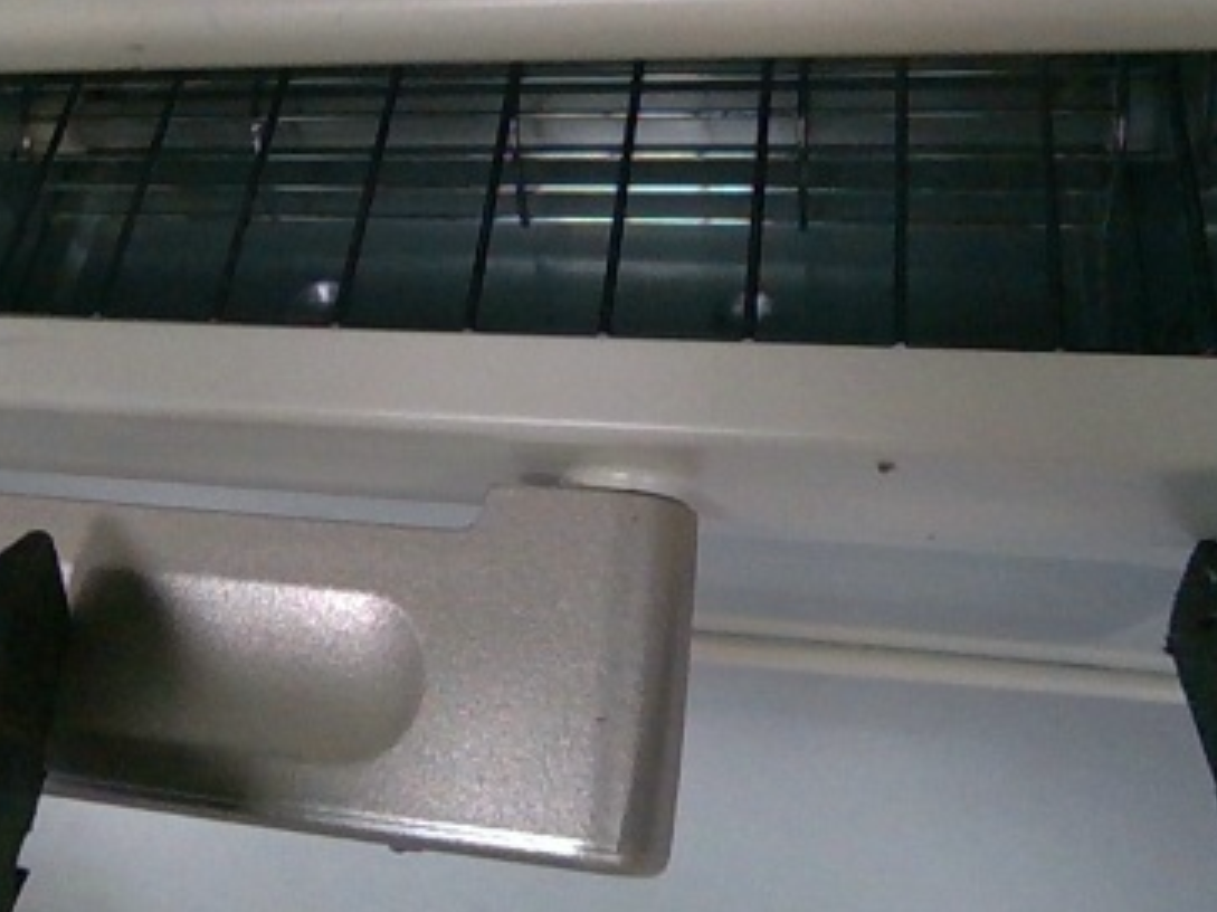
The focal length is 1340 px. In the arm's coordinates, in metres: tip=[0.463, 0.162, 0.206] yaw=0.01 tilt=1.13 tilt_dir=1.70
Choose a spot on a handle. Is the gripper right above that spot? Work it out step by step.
Handle: at (370, 695)
Spot straight below the gripper: (588, 589)
Offset right in the image ≈ -0.015 m
Offset up in the image ≈ -0.009 m
Image right, in the arm's axes = (cos(yaw), sin(yaw)) = (cos(0.01), sin(0.01)) = (1.000, 0.010)
Image up, in the arm's axes = (-sin(yaw), cos(yaw)) = (-0.010, 1.000)
Move = offset right × image right + offset up × image up = -0.015 × (1.000, 0.010) + (-0.009) × (-0.010, 1.000) = (-0.015, -0.009) m
New position = tip + move = (0.463, 0.162) + (-0.015, -0.009) = (0.448, 0.153) m
Length of the move = √((-0.015)² + (-0.009)²) = 0.017 m
Lined up (within 0.02 m)? 0.017 < 0.02, so yes
